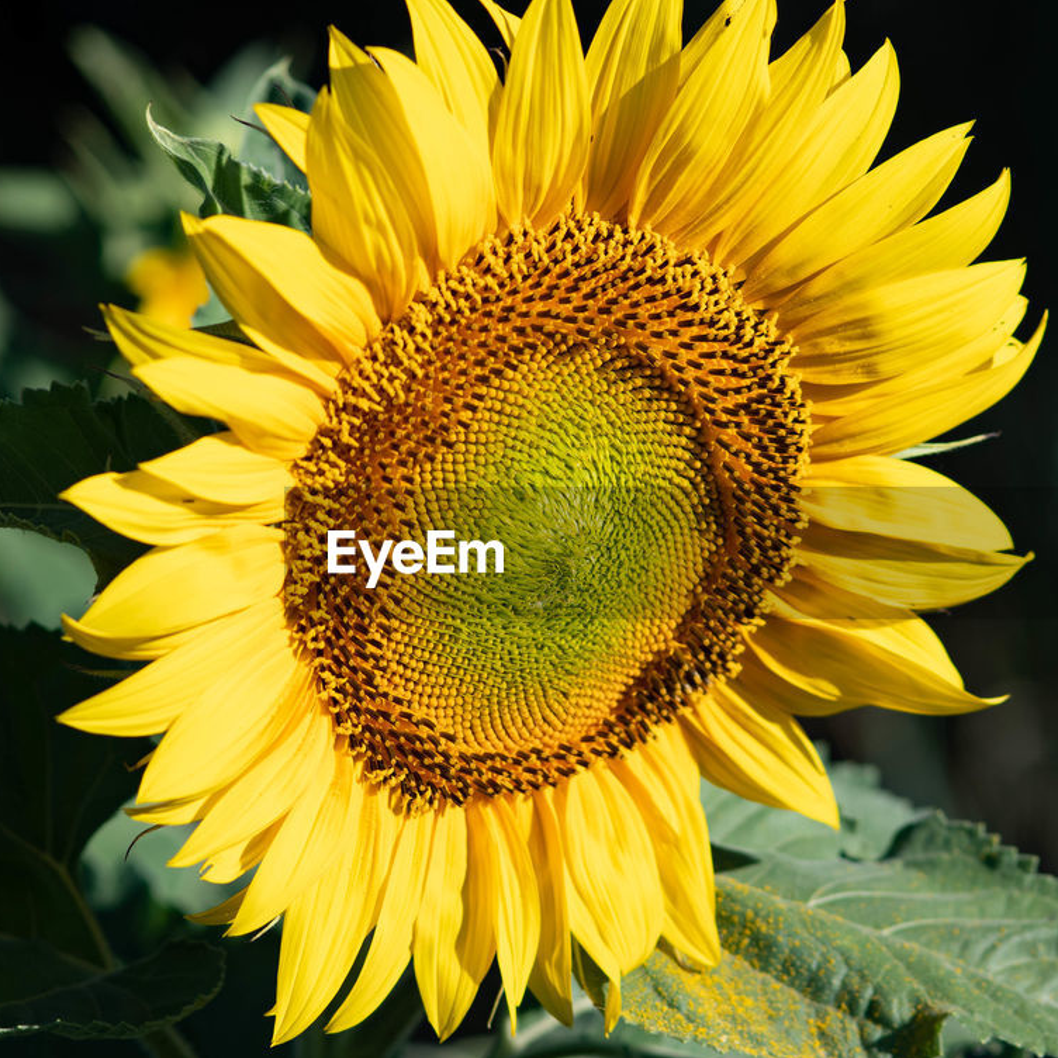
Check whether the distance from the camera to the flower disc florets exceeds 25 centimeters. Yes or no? Yes.
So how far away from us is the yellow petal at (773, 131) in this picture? Roughly 48.2 centimeters.
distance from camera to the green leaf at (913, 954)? Roughly 50.8 centimeters.
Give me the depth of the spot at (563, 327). Roughly 49.3 centimeters.
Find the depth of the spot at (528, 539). Roughly 49.3 centimeters.
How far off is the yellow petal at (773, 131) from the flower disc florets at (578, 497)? Roughly 8.2 centimeters.
